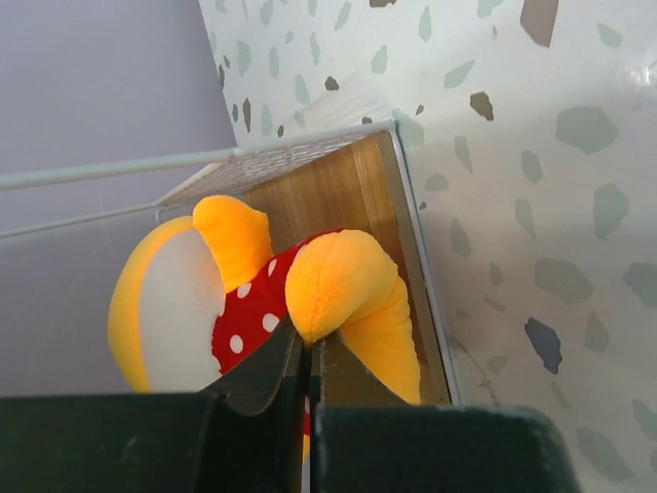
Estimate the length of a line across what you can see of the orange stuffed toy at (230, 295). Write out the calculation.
Physical size ≈ 12.5 cm
Edges: (115, 291), (408, 303)
Size in the image = √((408 - 115)² + (303 - 291)²) = 293 px
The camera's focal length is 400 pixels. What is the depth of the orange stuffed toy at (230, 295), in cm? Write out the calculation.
Depth = focal length × physical size / size in the image = 400 × 12.5 / 293 = 17.1 cm
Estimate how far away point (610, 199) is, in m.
0.12
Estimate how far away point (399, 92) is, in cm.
17.5
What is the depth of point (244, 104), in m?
0.31
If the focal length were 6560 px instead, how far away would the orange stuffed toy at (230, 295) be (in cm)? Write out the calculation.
Depth = focal length × physical size / size in the image = 6560 × 12.5 / 293 = 279.9 cm
